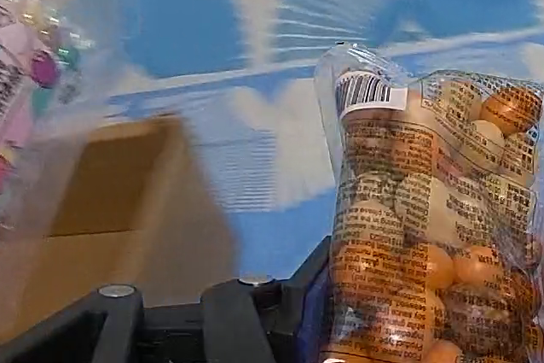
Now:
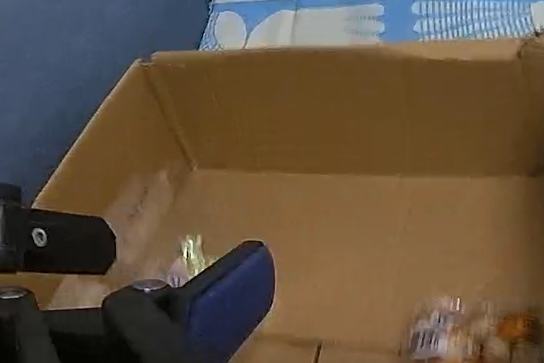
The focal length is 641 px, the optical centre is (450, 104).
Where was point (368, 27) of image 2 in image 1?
hidden
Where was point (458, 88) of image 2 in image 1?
[125, 161]
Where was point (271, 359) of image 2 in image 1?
out of view
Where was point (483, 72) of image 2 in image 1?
[136, 146]
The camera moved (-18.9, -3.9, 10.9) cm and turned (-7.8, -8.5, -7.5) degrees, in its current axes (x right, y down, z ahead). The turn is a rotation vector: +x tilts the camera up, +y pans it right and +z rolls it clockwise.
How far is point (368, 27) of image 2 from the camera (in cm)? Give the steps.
Same point in image 1: hidden, so can't triangulate
Estimated depth ~ 54.9 cm
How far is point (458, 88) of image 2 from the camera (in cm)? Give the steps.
Same point in image 1: (125, 161)
Lens distortion: too large to triangulate
Estimated depth ~ 38.0 cm
